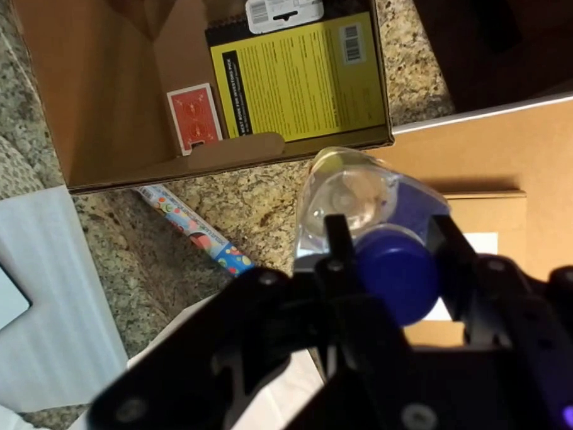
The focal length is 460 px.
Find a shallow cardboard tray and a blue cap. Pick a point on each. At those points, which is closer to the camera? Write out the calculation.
Shallow cardboard tray: pixel (570, 159), depth ~ 59.8 cm
Blue cap: pixel (397, 272), depth ~ 14.7 cm
Comparison: 14.7 < 59.8
Closer to the camera: blue cap
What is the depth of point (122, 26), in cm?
58.1
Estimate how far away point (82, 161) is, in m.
0.47
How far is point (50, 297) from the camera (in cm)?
63.2
